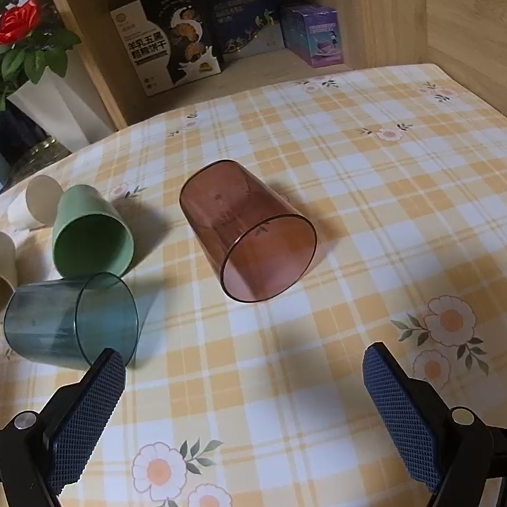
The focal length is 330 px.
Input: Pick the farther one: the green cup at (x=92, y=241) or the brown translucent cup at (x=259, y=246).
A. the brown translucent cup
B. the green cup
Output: B
